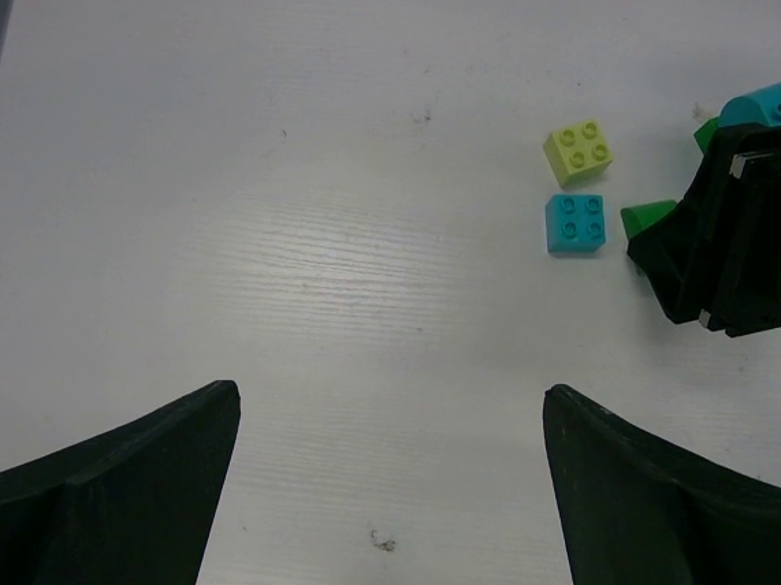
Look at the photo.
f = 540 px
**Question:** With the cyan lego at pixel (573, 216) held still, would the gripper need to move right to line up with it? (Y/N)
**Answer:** Y

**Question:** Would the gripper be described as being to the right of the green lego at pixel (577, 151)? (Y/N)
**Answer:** N

